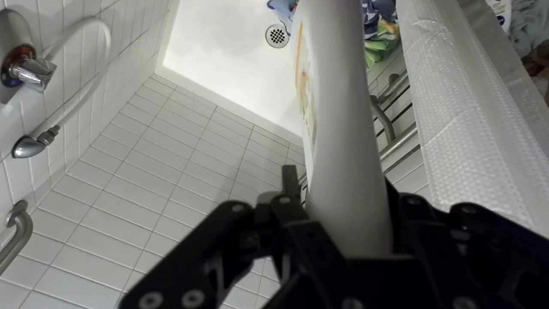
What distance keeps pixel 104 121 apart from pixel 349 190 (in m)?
1.423

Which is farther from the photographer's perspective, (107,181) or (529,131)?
(107,181)

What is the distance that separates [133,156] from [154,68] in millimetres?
610

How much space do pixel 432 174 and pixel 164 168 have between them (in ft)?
3.766

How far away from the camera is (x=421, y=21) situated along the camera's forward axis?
75.9cm

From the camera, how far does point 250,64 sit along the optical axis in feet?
5.538

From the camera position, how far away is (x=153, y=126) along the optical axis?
59.22 inches

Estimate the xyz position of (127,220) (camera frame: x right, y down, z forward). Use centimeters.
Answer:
(-54.9, 24.7, 117.1)

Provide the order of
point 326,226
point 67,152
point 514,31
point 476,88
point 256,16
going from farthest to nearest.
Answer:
point 256,16, point 514,31, point 67,152, point 476,88, point 326,226

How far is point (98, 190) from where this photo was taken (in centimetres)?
118.9

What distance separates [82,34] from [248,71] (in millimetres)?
967

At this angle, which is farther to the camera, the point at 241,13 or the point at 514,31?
the point at 241,13

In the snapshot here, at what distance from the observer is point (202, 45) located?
165.7 cm

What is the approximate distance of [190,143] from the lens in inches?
60.65

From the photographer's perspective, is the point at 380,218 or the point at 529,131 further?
the point at 529,131

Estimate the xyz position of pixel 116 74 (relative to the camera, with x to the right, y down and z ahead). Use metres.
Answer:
(-0.609, -0.307, 1.206)

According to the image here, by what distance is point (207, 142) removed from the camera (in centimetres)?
160.4

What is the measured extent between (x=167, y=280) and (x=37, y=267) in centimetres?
116.0

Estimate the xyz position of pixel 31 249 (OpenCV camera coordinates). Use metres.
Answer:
(-0.757, 0.295, 0.980)

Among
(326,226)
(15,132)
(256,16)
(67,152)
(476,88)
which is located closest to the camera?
(326,226)

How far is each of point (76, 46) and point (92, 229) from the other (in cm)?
61.9

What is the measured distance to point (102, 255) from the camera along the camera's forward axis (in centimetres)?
106.2

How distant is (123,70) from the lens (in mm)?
1270
